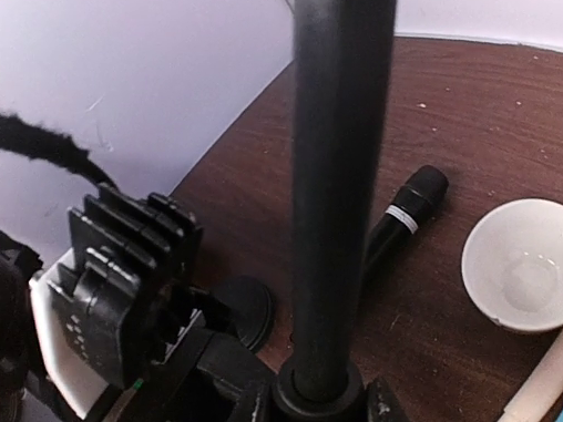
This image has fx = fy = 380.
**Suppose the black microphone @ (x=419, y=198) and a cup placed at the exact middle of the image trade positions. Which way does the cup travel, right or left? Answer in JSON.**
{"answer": "right"}

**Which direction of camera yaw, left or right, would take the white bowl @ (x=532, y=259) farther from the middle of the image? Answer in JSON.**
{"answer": "left"}

